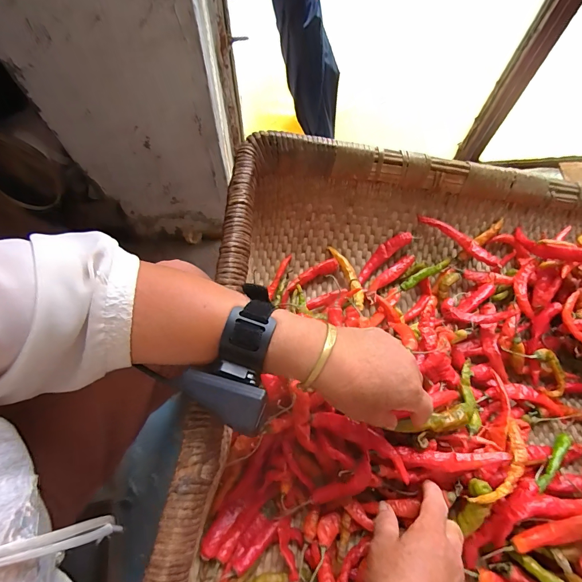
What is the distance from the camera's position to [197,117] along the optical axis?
542mm

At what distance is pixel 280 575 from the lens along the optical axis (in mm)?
318

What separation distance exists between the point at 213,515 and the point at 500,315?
1.251 ft

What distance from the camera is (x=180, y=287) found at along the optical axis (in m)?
0.263

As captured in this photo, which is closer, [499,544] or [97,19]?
[499,544]

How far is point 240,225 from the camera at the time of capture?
0.359m

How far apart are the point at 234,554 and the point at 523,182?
54.2cm

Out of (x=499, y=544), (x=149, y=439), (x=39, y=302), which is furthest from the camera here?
(x=149, y=439)

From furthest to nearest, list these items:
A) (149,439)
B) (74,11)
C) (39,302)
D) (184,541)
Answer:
(149,439) → (74,11) → (184,541) → (39,302)

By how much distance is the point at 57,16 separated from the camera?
15.72 inches

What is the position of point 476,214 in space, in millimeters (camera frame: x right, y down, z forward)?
(251, -104, 460)

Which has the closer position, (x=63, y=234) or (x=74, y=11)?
(x=63, y=234)

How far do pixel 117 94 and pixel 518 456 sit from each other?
666mm

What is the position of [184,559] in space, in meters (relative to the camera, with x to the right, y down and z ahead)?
(-0.079, 0.199, 0.252)

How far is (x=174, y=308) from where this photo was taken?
250 millimetres

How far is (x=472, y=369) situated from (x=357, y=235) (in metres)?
0.217

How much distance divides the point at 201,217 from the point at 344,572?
682mm

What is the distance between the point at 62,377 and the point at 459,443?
35.4 centimetres

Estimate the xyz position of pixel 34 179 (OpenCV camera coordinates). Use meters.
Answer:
(-0.482, -0.210, 0.639)

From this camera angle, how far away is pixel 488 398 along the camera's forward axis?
38.7 centimetres

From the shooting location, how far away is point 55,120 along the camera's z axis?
0.523 m

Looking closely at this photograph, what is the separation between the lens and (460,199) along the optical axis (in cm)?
45.3

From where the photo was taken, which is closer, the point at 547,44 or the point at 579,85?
the point at 547,44
